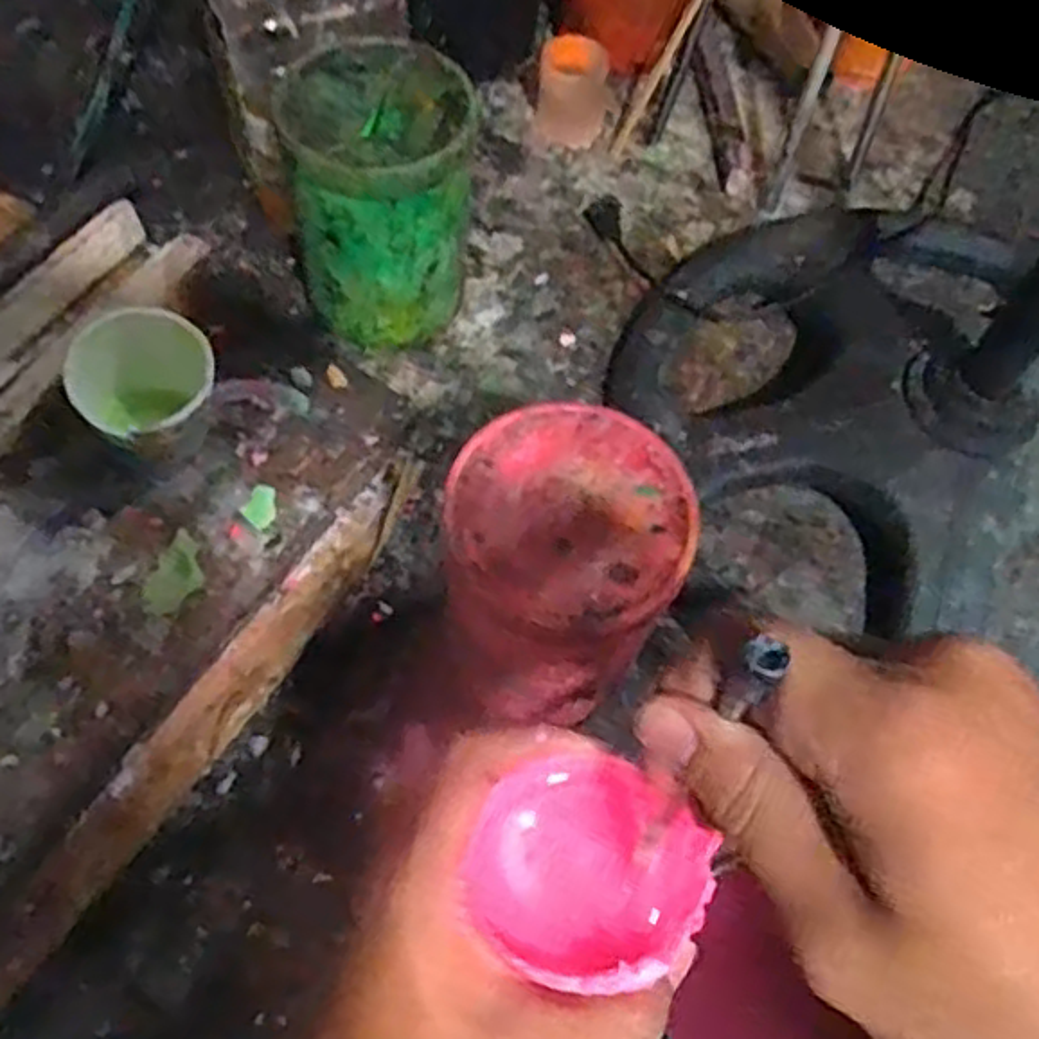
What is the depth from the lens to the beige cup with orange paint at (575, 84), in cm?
91.6
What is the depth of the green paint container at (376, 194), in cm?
75.6
